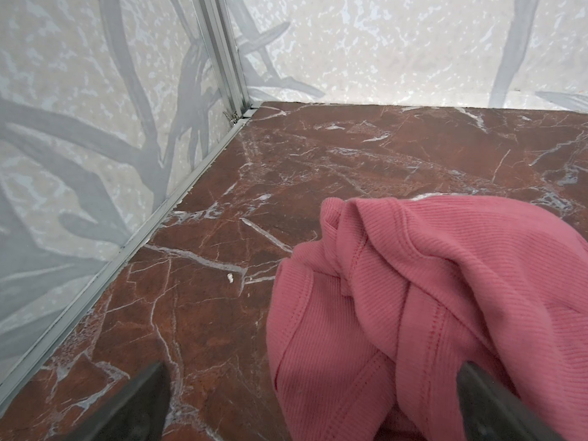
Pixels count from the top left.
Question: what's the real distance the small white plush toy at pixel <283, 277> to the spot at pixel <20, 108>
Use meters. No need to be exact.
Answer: This image doesn't seem to have a small white plush toy in it.

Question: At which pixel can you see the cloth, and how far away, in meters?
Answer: <461, 315>, 0.11 meters

